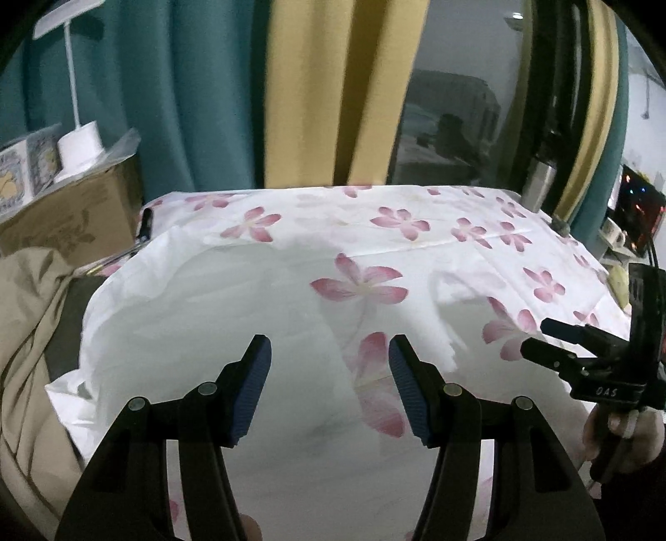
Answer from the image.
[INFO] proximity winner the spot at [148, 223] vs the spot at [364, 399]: The spot at [364, 399].
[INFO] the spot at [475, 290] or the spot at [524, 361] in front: The spot at [524, 361].
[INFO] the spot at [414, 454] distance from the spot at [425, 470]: 1.7 cm.
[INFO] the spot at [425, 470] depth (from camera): 14.4 cm.
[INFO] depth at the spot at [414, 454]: 15.5 cm.
